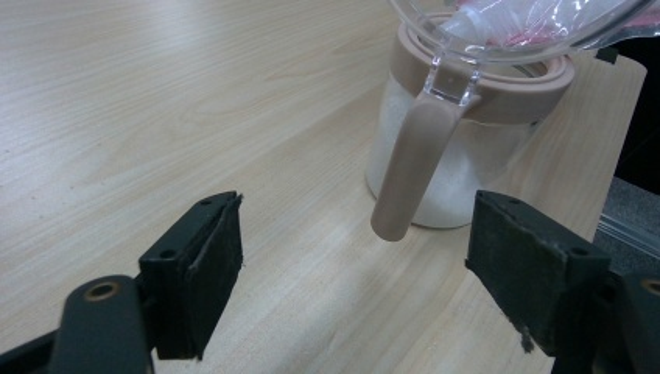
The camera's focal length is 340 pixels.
The distance between the lens and the beige handle at pixel (433, 114) is 12 centimeters.
The real-world width of the beige handle at pixel (433, 114) is close to 2 centimeters.
